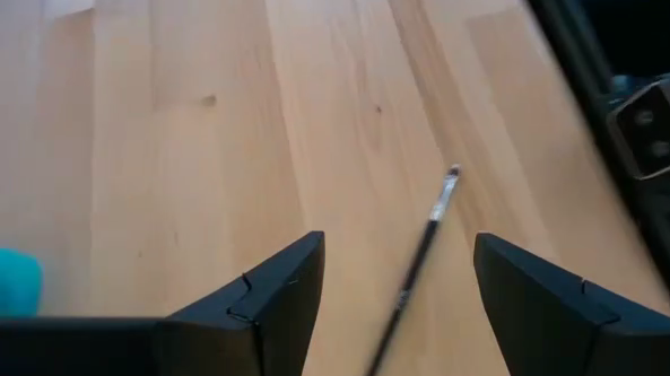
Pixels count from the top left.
Measured from the fingertips, the thin dark-handled brush seen at (420,248) is 108 mm away.
